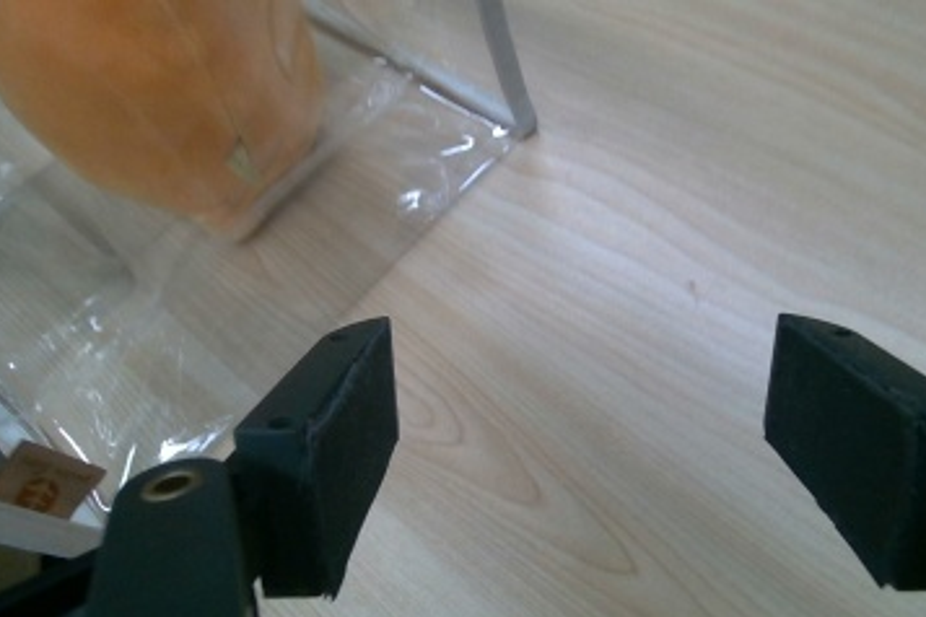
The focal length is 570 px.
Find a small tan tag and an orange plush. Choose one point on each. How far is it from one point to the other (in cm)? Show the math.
Small tan tag: pixel (42, 483), depth ≈ 17.8 cm
Orange plush: pixel (164, 89), depth ≈ 19.1 cm
Difference in the image plane ≈ 13.4 cm
Depth difference = 19.1 − 17.8 = 1.3 cm
Total distance = √(difference in the image plane² + depth difference²) = √(13.4² + 1.3²) = 13.5 cm
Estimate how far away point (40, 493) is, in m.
0.178
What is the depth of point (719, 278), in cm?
22.7
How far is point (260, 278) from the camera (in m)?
0.252
